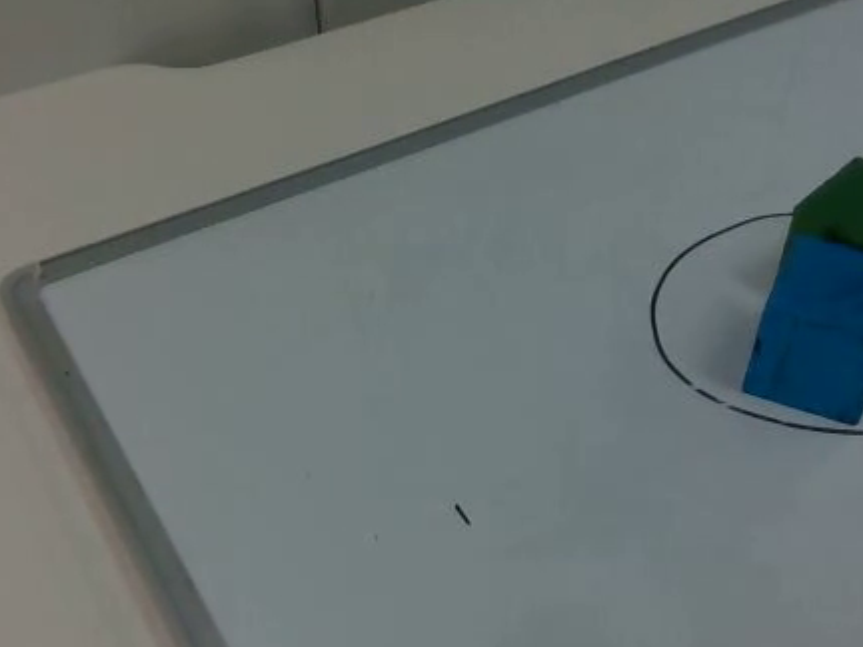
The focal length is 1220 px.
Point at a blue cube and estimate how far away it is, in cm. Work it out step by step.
Position in the image: (840, 298)
Opposite edges: (802, 411), (856, 250)
Size in the image = sqrt((856 - 802)**2 + (411 - 250)**2) = 170 px
Actual size ~ 6.7 cm
Depth = focal length * actual size / size in the image = 1220 * 6.7 / 170 = 48.1 cm
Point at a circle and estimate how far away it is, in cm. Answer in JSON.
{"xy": [710, 296], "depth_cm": 56.3}
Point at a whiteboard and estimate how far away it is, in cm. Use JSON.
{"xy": [604, 606], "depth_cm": 45.5}
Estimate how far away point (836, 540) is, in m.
0.47
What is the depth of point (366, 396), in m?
0.53
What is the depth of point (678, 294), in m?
0.56
